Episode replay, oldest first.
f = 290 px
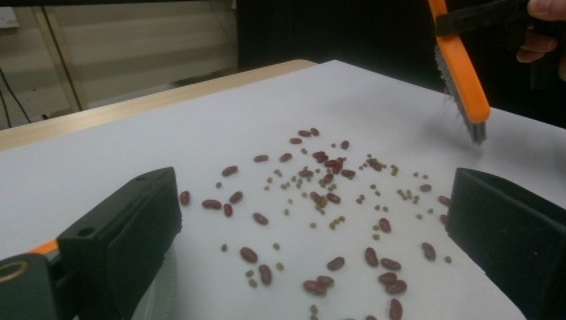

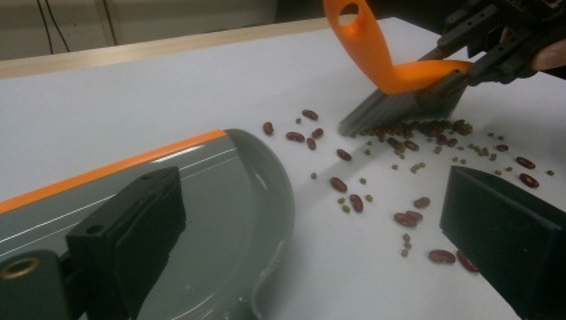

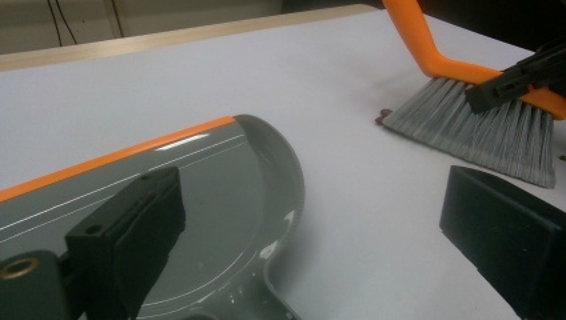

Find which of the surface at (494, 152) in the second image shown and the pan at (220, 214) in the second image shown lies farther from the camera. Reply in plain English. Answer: The surface at (494, 152) in the second image shown, it's more distant.
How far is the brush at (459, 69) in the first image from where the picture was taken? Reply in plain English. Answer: Approximately 12.4 in.
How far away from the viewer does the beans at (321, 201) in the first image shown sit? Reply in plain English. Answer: I'd estimate 10.6 in.
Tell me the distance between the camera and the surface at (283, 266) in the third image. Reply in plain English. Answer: It's about 6.5 in away.
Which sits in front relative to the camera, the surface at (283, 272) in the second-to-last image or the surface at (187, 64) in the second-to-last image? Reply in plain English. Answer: That would be the surface at (283, 272) in the second-to-last image.
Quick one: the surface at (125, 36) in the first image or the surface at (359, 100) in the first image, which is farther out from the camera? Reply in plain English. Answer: The more distant is the surface at (125, 36) in the first image.
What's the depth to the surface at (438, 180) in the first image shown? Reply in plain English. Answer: Depth: 12.3 in.
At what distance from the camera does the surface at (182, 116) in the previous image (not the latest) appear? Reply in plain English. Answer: About 10.6 in.
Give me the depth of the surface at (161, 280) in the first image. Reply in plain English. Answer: Its depth is about 7.0 in.
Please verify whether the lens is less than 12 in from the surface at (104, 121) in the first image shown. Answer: Nope
